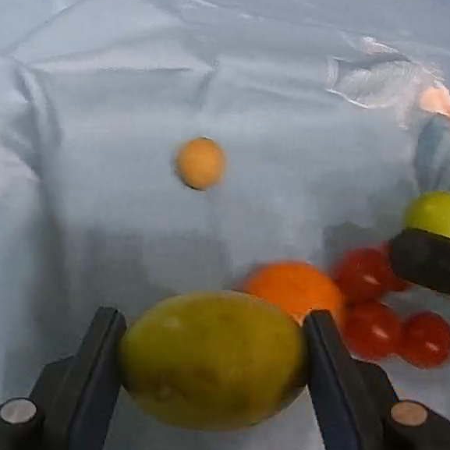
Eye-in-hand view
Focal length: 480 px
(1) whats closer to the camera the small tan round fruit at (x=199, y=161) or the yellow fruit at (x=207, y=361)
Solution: the yellow fruit
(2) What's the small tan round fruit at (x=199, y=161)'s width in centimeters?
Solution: about 2.5 centimeters
